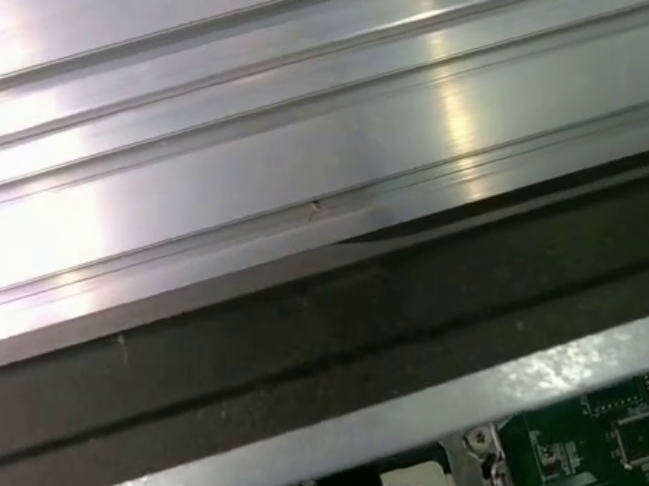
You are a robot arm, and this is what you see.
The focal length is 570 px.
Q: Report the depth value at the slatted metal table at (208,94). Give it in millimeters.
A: Around 221 mm.
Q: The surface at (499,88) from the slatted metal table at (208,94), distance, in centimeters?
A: Around 11.6 cm.
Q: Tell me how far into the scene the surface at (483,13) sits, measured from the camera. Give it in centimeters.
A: Around 23.0 cm.
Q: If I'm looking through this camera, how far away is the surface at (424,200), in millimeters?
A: Around 228 mm.
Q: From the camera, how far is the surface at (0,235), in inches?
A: Around 8.5 in.
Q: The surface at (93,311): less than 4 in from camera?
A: No.
